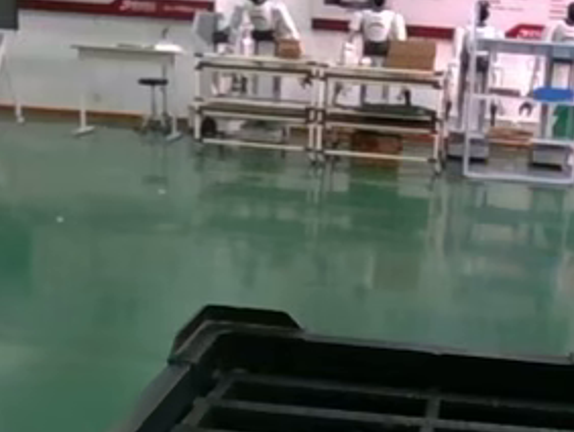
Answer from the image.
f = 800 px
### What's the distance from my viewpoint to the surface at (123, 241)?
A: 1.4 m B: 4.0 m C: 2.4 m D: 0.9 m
B

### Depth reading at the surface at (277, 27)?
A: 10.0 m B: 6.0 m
B

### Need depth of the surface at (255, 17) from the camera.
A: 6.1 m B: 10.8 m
A

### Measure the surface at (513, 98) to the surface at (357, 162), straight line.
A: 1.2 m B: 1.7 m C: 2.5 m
A

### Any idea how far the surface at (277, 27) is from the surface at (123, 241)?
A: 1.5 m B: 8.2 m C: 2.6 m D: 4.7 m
C

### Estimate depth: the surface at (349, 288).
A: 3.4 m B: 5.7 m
A

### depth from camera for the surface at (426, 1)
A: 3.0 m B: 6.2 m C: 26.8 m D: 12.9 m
B

